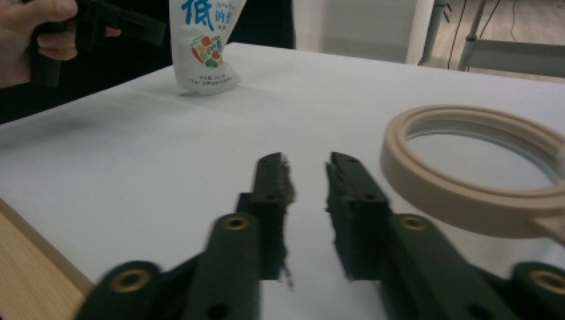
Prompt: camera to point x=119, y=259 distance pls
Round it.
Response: Its depth is about 20 cm.

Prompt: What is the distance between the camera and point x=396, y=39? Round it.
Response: Roughly 159 cm from the viewpoint.

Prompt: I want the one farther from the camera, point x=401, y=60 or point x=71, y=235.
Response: It's point x=401, y=60.

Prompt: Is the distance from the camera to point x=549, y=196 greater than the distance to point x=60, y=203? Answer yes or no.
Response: no

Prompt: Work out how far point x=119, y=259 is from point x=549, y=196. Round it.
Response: 23 cm

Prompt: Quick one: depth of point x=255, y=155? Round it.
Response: It's roughly 29 cm from the lens.

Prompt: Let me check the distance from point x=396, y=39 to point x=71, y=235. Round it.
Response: Looks like 174 cm.

